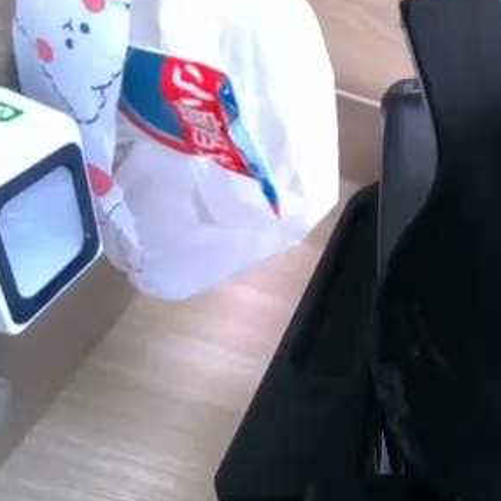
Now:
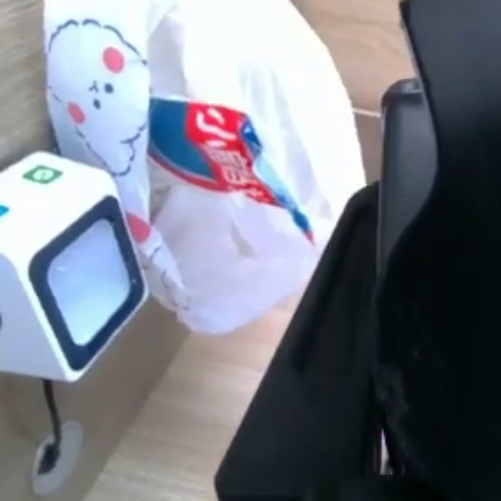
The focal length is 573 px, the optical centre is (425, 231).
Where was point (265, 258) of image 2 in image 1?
[226, 227]
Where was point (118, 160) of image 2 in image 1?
[85, 106]
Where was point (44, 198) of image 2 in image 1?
[1, 137]
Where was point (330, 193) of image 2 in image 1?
[301, 168]
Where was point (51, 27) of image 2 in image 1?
out of view
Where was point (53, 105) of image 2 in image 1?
[19, 39]
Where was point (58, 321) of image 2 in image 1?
[5, 269]
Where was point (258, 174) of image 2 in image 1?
[233, 138]
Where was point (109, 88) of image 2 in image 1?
[85, 28]
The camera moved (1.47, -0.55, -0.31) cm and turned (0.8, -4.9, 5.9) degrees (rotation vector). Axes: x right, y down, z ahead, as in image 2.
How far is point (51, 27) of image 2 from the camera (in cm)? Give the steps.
Match in image 1: out of view, so can't triangulate
Depth by eye ≈ 34.4 cm
